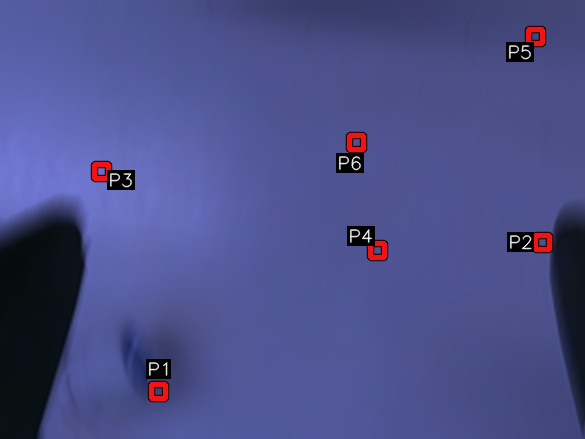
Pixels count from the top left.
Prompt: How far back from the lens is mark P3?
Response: 14.5 inches

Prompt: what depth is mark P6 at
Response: 14.0 inches

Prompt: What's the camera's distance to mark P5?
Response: 13.7 inches

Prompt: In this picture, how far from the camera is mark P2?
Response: 13.6 inches

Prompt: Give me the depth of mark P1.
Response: 14.2 inches

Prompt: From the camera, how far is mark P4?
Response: 13.9 inches

